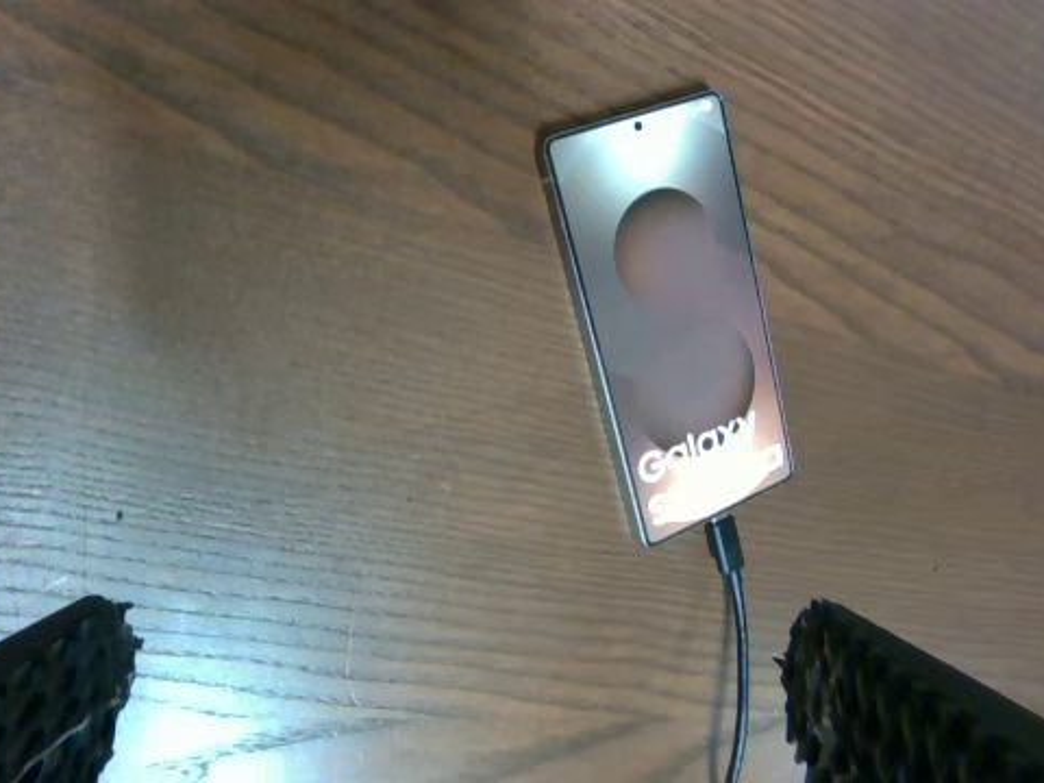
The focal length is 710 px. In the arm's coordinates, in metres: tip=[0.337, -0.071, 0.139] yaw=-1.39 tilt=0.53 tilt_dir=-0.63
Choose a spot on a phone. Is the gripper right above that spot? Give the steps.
Phone: pixel (640, 166)
Spot straight below the gripper: (285, 451)
Gap right in the image ≈ 0.125 m
Gap up in the image ≈ 0.098 m
Image right, in the arm's axes = (cos(yaw), sin(yaw)) = (cos(-1.39), sin(-1.39)) = (0.180, -0.984)
Image up, in the arm's axes = (-sin(yaw), cos(yaw)) = (0.984, 0.180)
Move = gap right × image right + gap up × image up = 0.125 × (0.180, -0.984) + 0.098 × (0.984, 0.180) = (0.119, -0.105) m
Goal = tip + move = (0.337, -0.071) + (0.119, -0.105) = (0.456, -0.176) m
Length of the move = √(0.119² + (-0.105)²) = 0.159 m
Lined up (within 0.02 m)? 0.159 ≥ 0.02, so no
